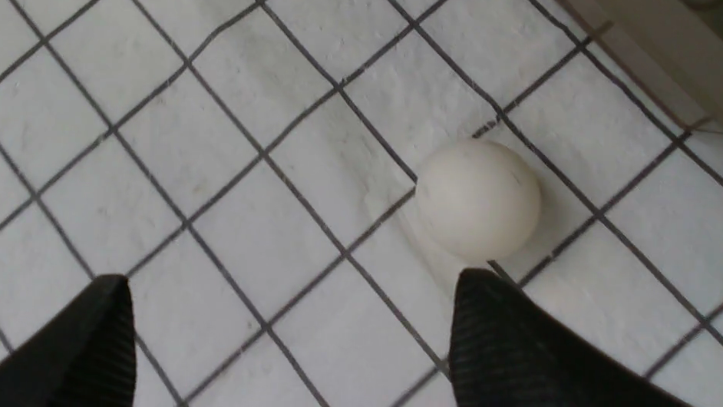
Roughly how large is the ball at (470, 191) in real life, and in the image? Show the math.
Real size ≈ 4.1 cm
Endpoints: (433, 153), (521, 244)
Size in the image = √((521 - 433)² + (244 - 153)²) = 127 px
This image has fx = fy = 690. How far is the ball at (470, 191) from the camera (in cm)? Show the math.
Distance = focal length × real size / size in the image = 690 × 4.1 / 127 = 22.3 cm
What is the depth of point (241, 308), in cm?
26.0
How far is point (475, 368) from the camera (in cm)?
10.6
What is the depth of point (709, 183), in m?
0.256
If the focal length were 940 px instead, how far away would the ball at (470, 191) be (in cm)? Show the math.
Distance = focal length × real size / size in the image = 940 × 4.1 / 127 = 30.3 cm
